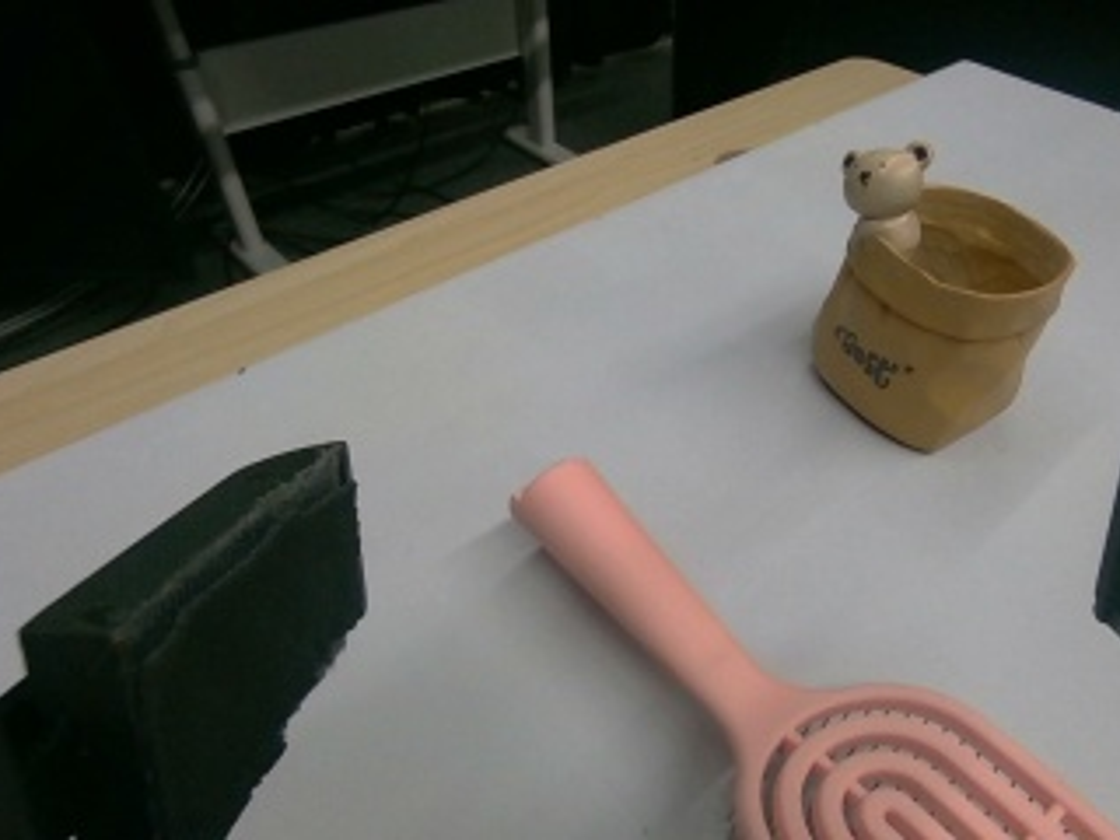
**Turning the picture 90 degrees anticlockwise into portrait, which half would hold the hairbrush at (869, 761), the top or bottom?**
Top.

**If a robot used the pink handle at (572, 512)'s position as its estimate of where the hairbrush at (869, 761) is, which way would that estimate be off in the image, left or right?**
Left.

